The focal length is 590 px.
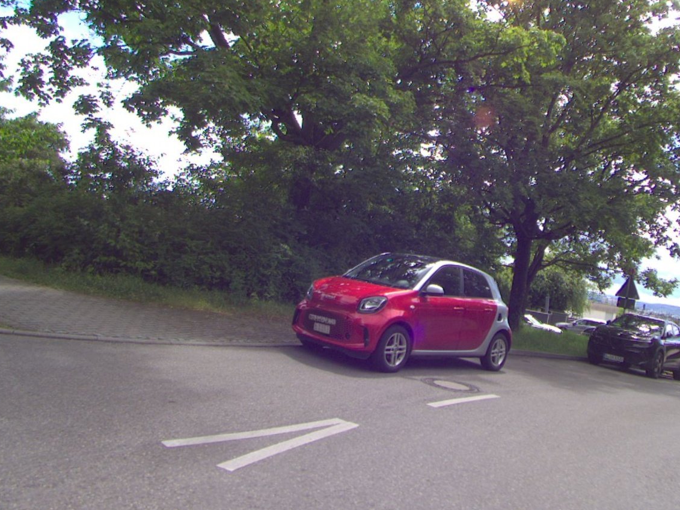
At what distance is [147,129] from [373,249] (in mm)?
6447

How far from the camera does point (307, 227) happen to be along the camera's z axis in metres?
13.6

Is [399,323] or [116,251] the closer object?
[399,323]

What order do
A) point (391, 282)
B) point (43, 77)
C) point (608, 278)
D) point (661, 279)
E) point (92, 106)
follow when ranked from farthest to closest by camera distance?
point (608, 278) → point (661, 279) → point (92, 106) → point (43, 77) → point (391, 282)

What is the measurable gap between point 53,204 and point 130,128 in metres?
2.10

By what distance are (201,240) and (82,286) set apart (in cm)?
245

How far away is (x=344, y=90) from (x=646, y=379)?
9395 mm

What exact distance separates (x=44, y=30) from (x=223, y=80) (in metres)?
5.11

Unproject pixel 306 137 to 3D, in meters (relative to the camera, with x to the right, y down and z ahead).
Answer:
(-0.77, -2.79, 14.88)

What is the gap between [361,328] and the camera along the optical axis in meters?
7.34

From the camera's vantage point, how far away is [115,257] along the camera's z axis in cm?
1129

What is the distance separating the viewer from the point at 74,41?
1305cm

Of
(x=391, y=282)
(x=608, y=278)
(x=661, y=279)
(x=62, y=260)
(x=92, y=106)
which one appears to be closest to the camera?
(x=391, y=282)

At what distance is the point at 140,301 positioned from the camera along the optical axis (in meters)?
9.71

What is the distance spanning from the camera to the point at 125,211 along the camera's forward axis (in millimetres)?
11595

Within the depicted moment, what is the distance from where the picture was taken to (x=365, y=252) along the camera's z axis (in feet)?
57.8

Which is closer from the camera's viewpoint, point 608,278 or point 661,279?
point 661,279

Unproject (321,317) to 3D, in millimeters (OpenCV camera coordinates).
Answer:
(-204, 765, 7720)

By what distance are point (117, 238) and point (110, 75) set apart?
462 cm

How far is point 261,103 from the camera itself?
399 inches

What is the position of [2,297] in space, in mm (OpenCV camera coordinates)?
(-4374, 530, 8562)

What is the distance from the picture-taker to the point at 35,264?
11.0 m

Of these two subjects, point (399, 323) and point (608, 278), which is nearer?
point (399, 323)
